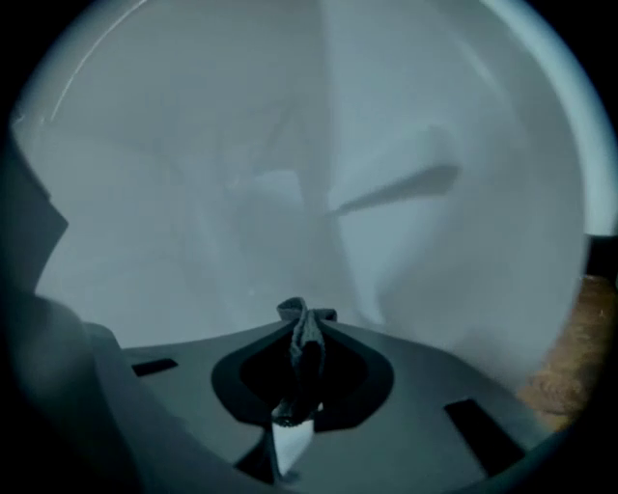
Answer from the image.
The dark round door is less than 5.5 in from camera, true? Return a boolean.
I can't find the dark round door in this picture.
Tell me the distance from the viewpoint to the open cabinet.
The camera can't see the open cabinet from here.
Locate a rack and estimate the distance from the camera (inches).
I don't see a rack.
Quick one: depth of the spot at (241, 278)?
It's roughly 6.4 in from the lens.
